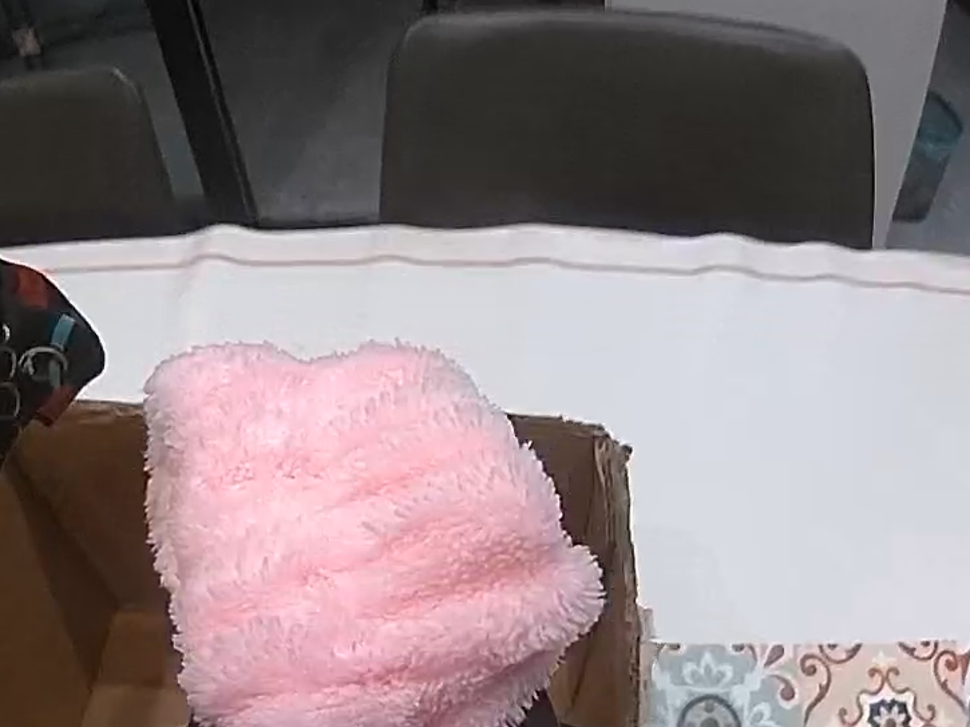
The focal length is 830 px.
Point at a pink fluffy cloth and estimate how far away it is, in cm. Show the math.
Location: (368, 565)
Opposite edges: (181, 658), (554, 491)
Apparent size = √((554 - 181)² + (658 - 491)²) = 409 px
Actual size ≈ 5.0 cm
Depth = focal length · actual size / apparent size = 830 · 5.0 / 409 = 10.1 cm
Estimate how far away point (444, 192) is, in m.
0.582
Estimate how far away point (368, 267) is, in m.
0.540
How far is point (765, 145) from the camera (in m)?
0.518
